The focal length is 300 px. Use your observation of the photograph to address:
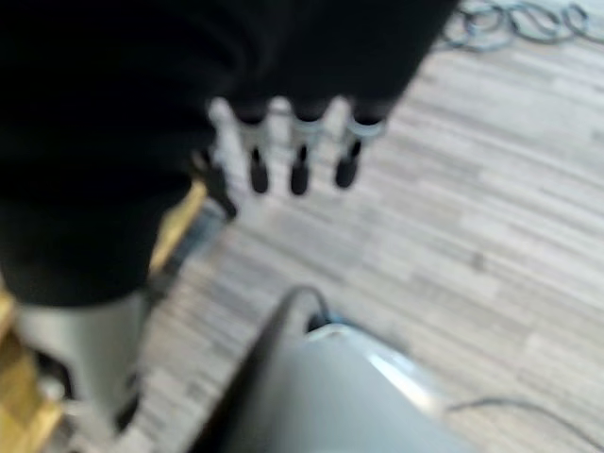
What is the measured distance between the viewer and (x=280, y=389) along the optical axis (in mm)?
117

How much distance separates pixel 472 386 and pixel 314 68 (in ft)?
1.999

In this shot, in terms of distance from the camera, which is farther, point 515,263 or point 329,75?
point 515,263

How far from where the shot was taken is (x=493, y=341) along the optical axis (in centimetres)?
53.4

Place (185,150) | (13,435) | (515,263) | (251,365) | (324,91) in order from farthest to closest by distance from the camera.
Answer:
(515,263), (13,435), (251,365), (324,91), (185,150)

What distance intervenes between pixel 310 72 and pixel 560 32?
1.056 metres

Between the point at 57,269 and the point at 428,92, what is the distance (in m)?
0.831

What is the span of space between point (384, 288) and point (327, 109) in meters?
0.509

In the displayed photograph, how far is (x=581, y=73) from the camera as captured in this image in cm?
69.6

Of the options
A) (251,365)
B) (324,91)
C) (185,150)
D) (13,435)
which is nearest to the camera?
(185,150)

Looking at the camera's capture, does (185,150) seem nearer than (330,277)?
Yes

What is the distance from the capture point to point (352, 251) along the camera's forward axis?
602 mm

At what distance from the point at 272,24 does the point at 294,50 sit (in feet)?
0.046

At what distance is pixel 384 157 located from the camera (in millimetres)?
666

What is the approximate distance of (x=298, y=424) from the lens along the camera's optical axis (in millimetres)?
114

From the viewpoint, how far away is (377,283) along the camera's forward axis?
1.896 feet

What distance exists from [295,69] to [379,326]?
541 millimetres

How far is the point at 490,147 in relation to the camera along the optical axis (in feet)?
2.146

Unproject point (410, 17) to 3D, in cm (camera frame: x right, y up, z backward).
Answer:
(2.9, 5.3, -7.1)

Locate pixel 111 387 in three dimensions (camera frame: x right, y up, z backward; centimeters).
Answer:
(-5.6, -4.7, -9.6)

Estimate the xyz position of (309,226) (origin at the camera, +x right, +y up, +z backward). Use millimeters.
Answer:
(45, 30, -628)

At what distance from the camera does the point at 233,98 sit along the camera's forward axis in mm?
101
